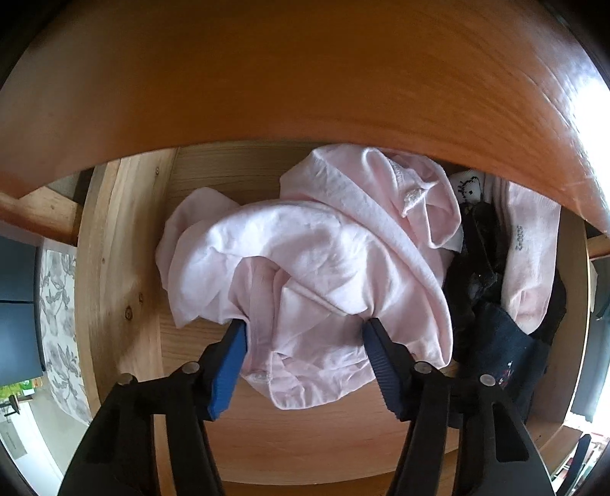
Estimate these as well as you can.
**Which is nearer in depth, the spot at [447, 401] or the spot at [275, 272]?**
the spot at [447, 401]

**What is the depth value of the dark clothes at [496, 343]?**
10.7 centimetres

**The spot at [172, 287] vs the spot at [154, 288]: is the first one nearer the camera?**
yes

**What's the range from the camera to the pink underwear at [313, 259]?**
9.8 centimetres

